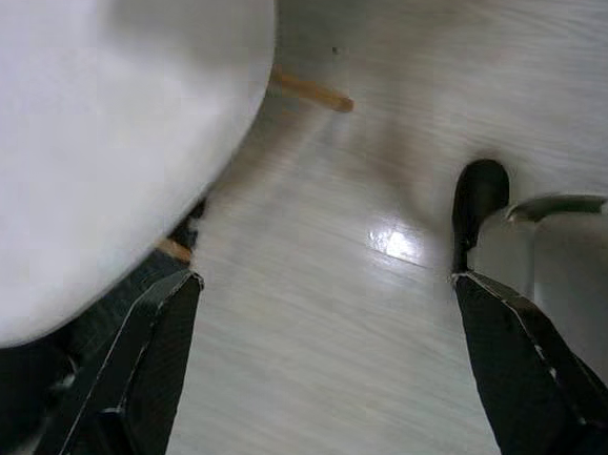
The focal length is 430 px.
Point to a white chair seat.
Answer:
(87, 138)

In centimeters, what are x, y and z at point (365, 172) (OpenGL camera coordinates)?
(9.6, 8.5, -67.3)

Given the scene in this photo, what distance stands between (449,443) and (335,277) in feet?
1.03

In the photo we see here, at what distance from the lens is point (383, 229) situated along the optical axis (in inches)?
26.14

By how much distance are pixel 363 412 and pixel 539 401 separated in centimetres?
68.3

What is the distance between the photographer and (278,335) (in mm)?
725

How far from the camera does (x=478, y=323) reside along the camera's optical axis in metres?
0.10

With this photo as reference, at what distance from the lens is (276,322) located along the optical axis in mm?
723

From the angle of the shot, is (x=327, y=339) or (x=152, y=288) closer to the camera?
(x=152, y=288)

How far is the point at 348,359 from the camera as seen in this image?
699 mm

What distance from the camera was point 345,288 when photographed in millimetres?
696

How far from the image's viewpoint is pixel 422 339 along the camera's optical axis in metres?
0.66

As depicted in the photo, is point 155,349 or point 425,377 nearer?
point 155,349

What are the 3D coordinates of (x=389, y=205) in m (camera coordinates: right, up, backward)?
(0.134, 0.034, -0.671)

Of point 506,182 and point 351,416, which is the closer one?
point 506,182

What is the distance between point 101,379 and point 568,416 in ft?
0.25

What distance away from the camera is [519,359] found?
0.265 feet

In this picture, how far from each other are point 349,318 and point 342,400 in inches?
5.54
